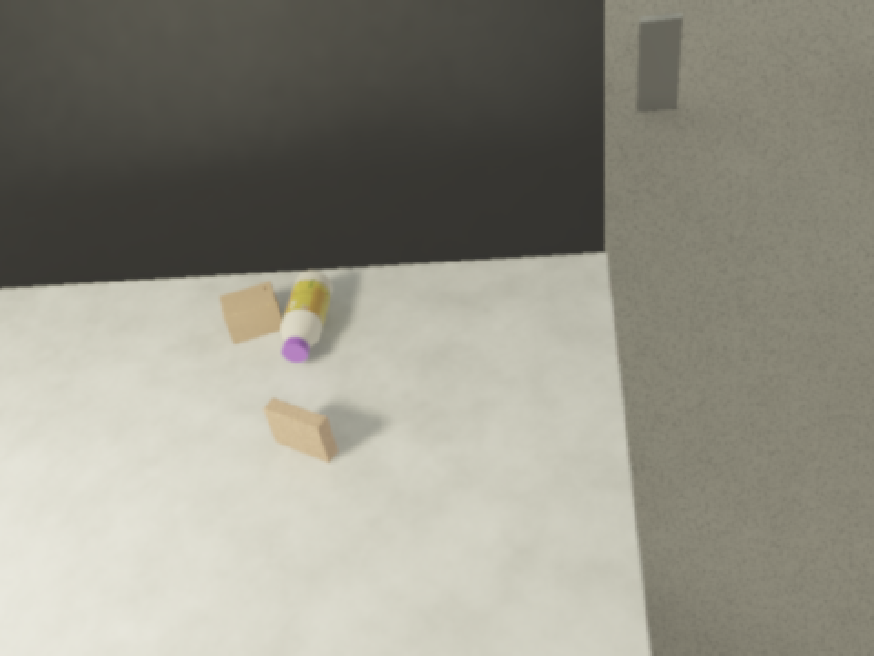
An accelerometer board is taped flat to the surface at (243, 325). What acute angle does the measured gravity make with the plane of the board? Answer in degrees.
0°
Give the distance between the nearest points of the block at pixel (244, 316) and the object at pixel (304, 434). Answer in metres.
0.165 m
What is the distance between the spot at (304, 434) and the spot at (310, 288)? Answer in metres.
0.221 m
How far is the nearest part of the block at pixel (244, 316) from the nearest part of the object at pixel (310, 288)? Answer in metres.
0.008 m
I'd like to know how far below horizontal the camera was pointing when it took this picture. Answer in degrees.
41°
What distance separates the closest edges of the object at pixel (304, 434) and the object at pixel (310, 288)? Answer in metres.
0.095 m
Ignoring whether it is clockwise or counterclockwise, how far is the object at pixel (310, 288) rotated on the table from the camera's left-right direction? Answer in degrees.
85°
